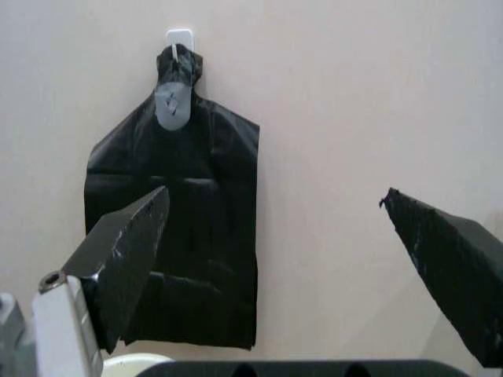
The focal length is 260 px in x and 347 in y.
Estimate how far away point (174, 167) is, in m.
0.435
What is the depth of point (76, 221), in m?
0.517
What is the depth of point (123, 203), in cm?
44.0
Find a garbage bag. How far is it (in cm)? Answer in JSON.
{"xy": [198, 300], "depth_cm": 46.1}
